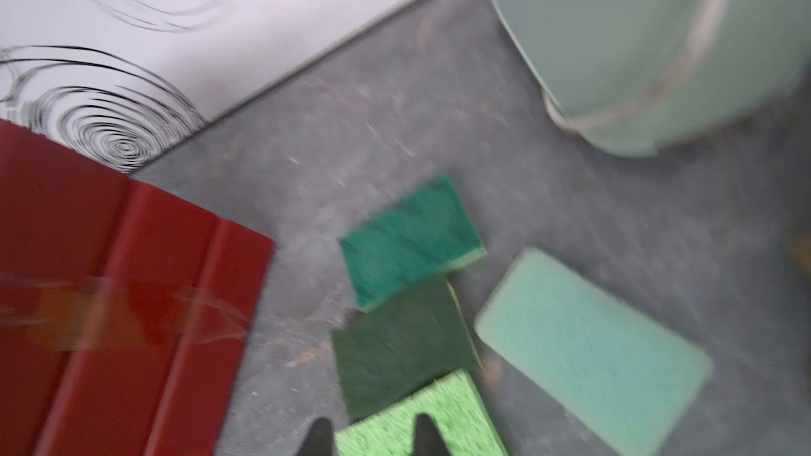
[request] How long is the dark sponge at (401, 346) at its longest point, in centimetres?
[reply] 11.2 centimetres, roughly.
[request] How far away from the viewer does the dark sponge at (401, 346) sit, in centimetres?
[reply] I'd say 26.2 centimetres.
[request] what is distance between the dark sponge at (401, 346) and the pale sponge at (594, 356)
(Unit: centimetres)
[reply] That's roughly 12.7 centimetres.
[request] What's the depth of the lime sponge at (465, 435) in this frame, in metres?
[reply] I'd estimate 0.229 metres.
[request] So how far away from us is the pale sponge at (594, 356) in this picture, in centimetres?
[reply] 20.5 centimetres.
